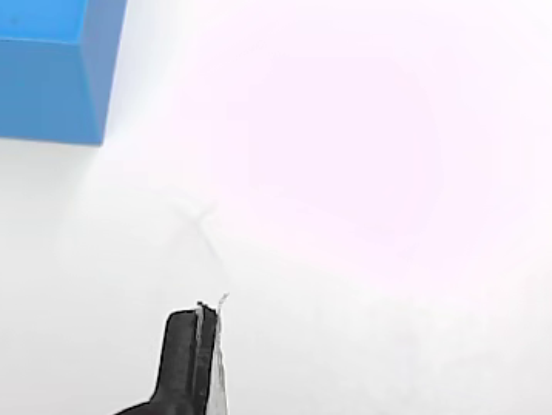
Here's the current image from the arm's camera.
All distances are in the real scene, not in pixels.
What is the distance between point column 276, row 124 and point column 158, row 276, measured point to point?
Approximately 5.2 cm.
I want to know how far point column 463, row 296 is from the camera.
26.3 cm from the camera.
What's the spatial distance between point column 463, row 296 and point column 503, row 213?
About 2.6 cm.
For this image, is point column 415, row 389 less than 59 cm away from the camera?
yes
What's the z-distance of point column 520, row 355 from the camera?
Point column 520, row 355 sits about 25.8 cm away.
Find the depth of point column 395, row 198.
Maybe 27.3 cm.
